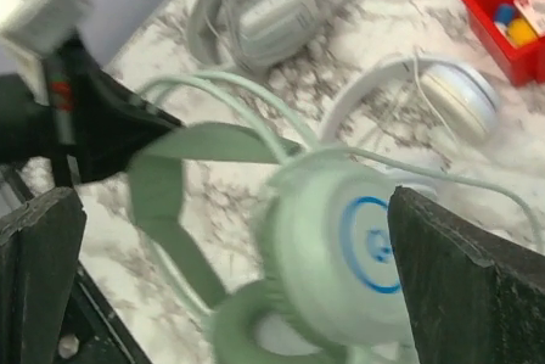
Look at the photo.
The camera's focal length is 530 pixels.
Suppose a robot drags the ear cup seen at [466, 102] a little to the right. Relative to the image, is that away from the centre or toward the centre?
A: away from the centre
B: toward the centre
A
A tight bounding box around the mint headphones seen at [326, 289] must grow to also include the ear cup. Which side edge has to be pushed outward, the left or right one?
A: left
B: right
B
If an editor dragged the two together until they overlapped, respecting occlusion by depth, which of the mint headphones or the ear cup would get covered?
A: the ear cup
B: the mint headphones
A
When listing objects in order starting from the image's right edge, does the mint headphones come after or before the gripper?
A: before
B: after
A
